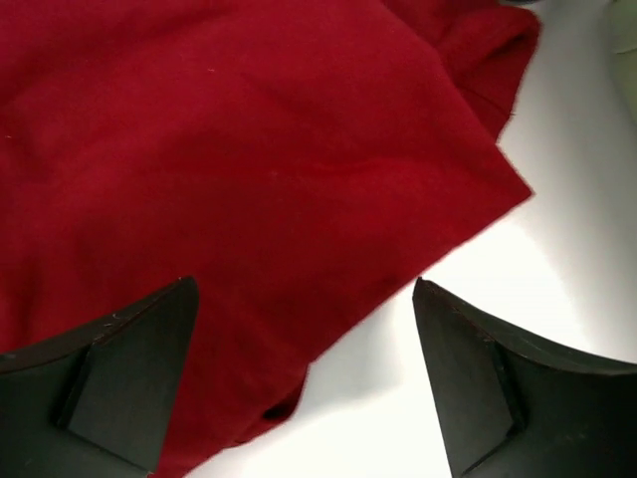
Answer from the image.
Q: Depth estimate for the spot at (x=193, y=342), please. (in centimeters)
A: 16.8 centimeters or so.
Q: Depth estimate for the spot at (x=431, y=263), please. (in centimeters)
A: 16.7 centimeters or so.
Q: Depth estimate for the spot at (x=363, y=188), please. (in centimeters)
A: 16.3 centimeters or so.
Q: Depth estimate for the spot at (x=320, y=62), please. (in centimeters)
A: 15.5 centimeters or so.
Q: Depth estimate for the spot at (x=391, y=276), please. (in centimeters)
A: 16.7 centimeters or so.
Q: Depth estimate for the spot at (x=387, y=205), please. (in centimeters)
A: 16.4 centimeters or so.
